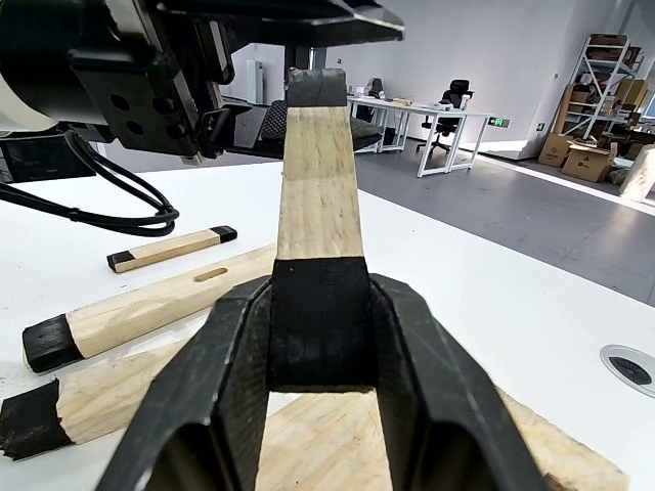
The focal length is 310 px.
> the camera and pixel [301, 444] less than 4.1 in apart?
no
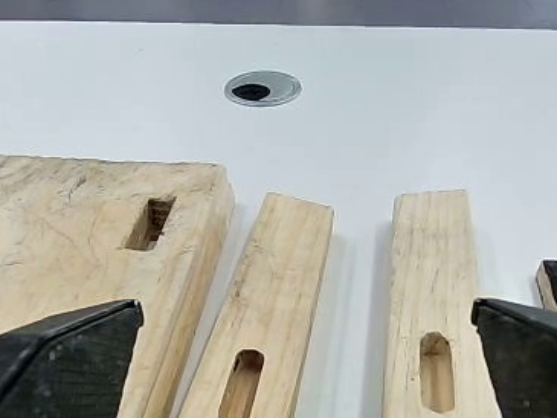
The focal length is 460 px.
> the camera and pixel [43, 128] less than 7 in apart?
no
